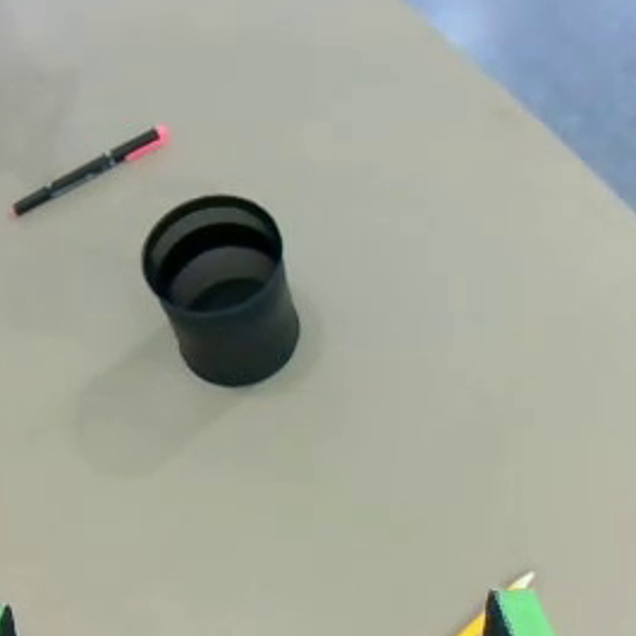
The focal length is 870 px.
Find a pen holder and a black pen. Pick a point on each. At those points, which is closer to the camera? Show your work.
Pen holder: pixel (213, 257), depth ≈ 55.5 cm
Black pen: pixel (154, 137), depth ≈ 65.9 cm
Comparison: 55.5 < 65.9
Closer: pen holder
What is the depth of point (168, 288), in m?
0.54
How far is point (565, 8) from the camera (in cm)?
192.6
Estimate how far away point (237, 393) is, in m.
0.56
